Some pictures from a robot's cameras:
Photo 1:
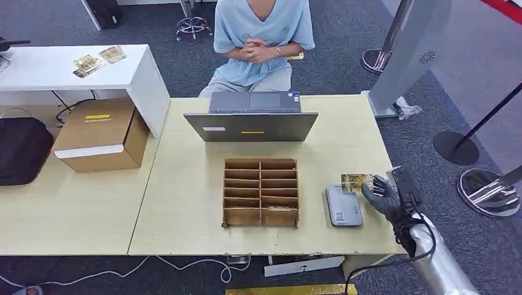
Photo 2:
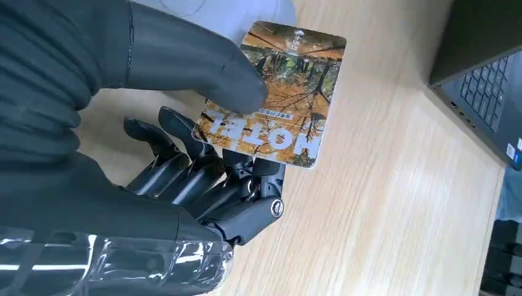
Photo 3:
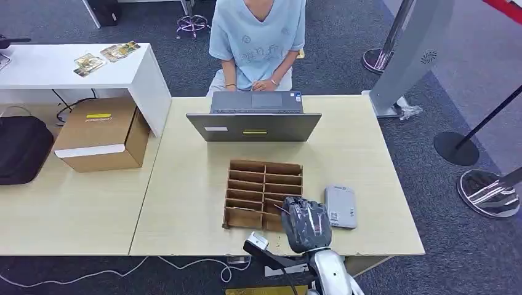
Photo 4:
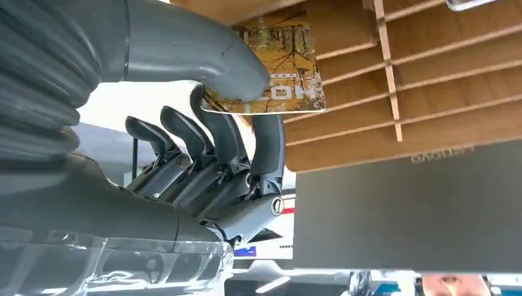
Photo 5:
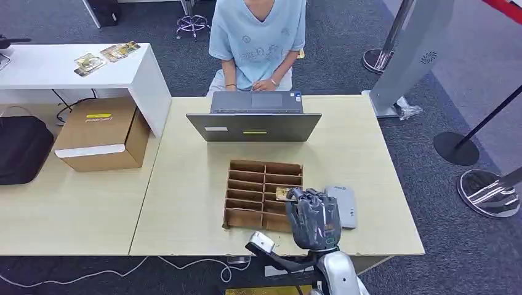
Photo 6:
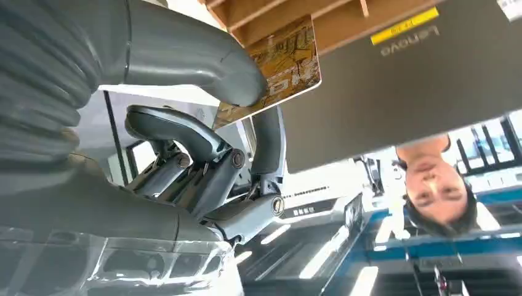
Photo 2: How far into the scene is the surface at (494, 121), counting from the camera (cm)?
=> 35.8 cm.
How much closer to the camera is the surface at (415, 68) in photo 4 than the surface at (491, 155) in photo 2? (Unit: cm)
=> 22.8 cm.
